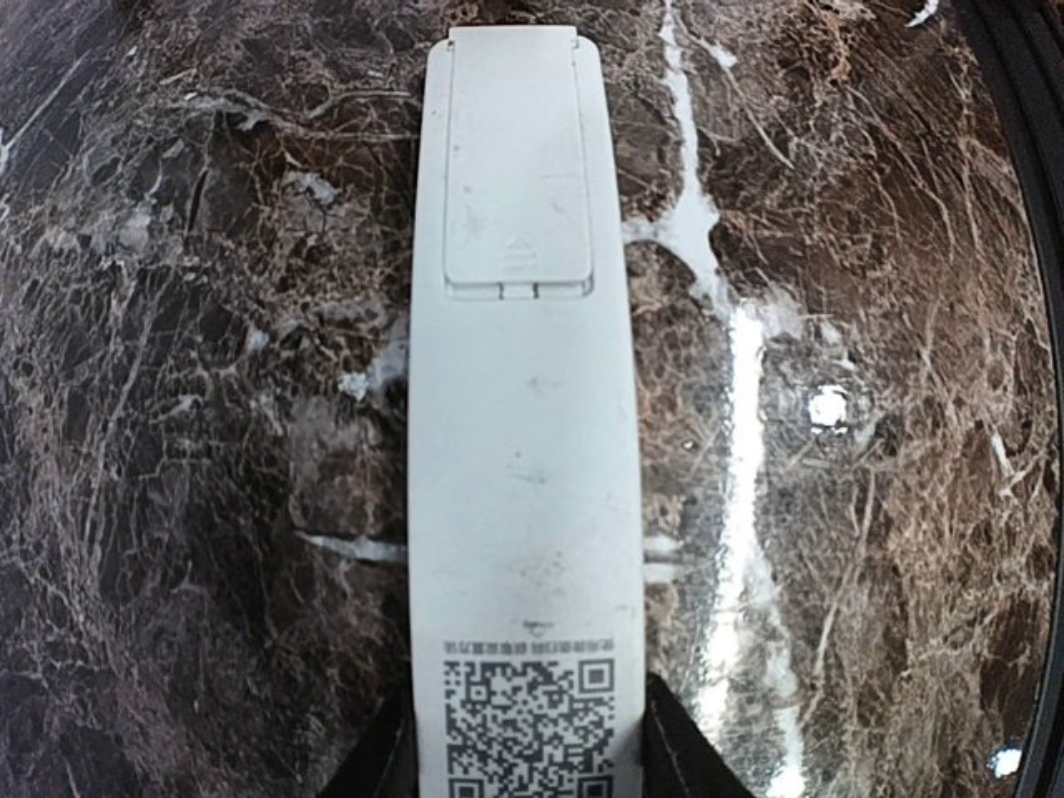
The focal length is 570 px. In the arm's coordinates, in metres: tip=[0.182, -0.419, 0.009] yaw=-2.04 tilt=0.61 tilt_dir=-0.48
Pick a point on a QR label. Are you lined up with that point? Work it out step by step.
QR label: pixel (529, 724)
Where the gripper would land, going straight down: (531, 697)
Offset right in the picture ≈ 0.000 m
Offset up in the picture ≈ 0.003 m
Picture right, in the arm's axes = (cos(yaw), sin(yaw)) = (cos(-2.04), sin(-2.04)) = (-0.452, -0.892)
Picture up, in the arm's axes = (-sin(yaw), cos(yaw)) = (0.892, -0.452)
Move = offset right × picture right + offset up × picture up = 0.000 × (-0.452, -0.892) + 0.003 × (0.892, -0.452) = (0.003, -0.001) m
Target = tip + move = (0.182, -0.419) + (0.003, -0.001) = (0.185, -0.420) m
Distance to move = √(0.003² + (-0.001)²) = 0.003 m
Lined up (within 0.02 m)? 0.003 < 0.02, so yes
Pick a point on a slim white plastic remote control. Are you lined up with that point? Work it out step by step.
Slim white plastic remote control: pixel (526, 531)
Where the gripper would land, going straight down: (531, 697)
Offset right in the picture ≈ -0.001 m
Offset up in the picture ≈ 0.032 m
Picture right, in the arm's axes = (cos(yaw), sin(yaw)) = (cos(-2.04), sin(-2.04)) = (-0.452, -0.892)
Picture up, in the arm's axes = (-sin(yaw), cos(yaw)) = (0.892, -0.452)
Move = offset right × picture right + offset up × picture up = -0.001 × (-0.452, -0.892) + 0.032 × (0.892, -0.452) = (0.029, -0.014) m
Target = tip + move = (0.182, -0.419) + (0.029, -0.014) = (0.211, -0.433) m
Distance to move = √(0.029² + (-0.014)²) = 0.032 m
Lined up (within 0.02 m)? 0.032 ≥ 0.02, so no
